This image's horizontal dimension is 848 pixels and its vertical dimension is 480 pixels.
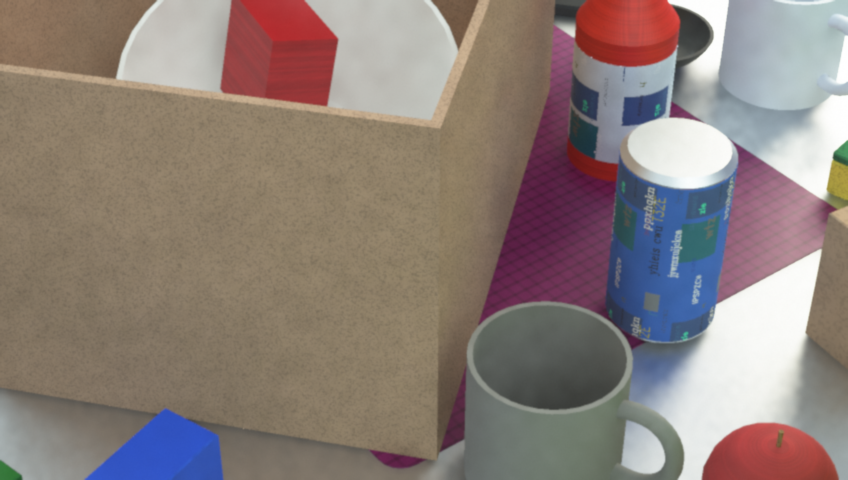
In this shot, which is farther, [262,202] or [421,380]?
[421,380]

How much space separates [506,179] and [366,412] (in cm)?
20.4

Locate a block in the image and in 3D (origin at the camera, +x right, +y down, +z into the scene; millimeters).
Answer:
[278,52], at (-82, -105, 899)

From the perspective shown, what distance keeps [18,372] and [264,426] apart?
14.5 cm

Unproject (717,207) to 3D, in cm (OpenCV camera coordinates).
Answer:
(16.3, -1.8, 88.9)

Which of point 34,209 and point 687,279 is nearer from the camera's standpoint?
point 34,209

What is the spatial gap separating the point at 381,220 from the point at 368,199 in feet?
0.04

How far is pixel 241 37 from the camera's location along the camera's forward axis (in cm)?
93.5

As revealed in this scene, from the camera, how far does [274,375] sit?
33.94 inches

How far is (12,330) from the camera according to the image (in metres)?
0.89

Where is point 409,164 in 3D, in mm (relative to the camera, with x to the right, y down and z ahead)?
(-7, -36, 754)

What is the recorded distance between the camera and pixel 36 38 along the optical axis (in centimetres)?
89.4

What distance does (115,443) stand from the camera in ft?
2.90

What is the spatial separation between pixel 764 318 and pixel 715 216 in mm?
106

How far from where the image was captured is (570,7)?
1238 mm

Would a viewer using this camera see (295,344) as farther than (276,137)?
Yes

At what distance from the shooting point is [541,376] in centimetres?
88.3

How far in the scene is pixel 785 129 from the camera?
1126mm
